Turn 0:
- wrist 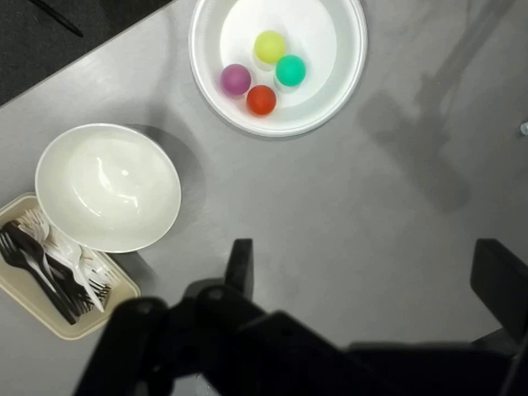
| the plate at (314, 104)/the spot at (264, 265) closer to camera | The plate at (314, 104) |
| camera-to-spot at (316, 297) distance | 699 mm |
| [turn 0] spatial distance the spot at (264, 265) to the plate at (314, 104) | 270 mm |
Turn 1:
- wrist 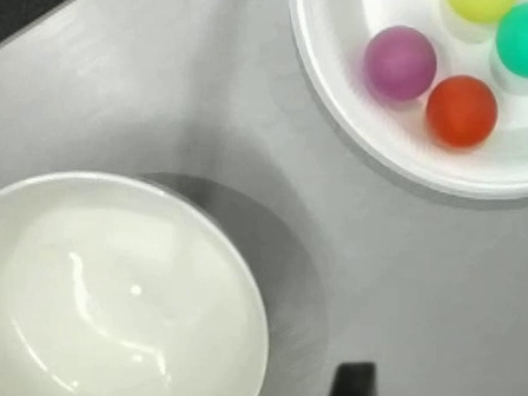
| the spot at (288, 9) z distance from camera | 490 mm |
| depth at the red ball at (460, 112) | 450 mm |
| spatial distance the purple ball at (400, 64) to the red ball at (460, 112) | 40 mm |
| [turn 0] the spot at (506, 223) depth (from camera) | 658 mm |
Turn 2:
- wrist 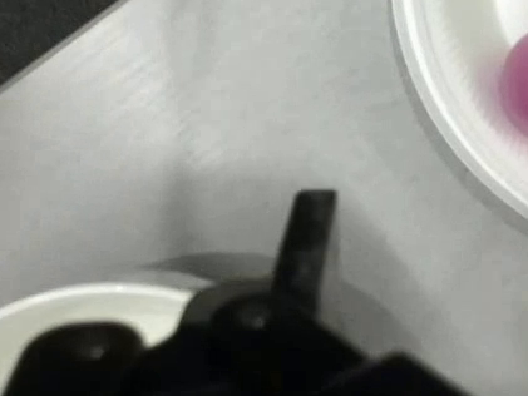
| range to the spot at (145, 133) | 375 mm |
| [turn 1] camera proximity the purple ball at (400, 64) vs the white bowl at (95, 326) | The purple ball |
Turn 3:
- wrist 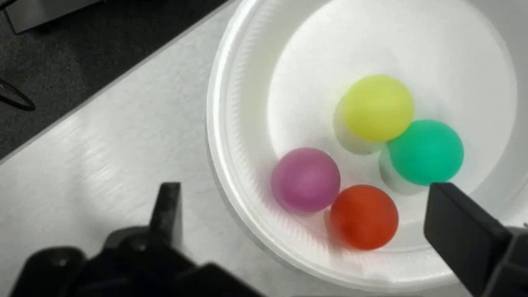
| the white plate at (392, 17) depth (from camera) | 285 mm |
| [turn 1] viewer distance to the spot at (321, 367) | 542 mm |
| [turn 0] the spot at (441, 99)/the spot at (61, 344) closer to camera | The spot at (441, 99) |
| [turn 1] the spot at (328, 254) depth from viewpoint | 524 mm |
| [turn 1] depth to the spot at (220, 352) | 520 mm |
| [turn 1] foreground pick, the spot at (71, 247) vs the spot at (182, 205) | The spot at (182, 205) |
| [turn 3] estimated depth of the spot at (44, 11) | 928 mm |
